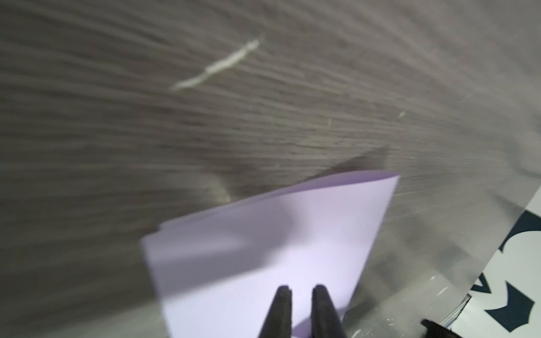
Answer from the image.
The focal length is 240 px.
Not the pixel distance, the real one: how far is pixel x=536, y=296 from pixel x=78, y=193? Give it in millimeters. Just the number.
799
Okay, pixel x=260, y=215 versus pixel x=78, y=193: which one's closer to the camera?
pixel x=78, y=193
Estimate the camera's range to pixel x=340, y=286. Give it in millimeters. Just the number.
144
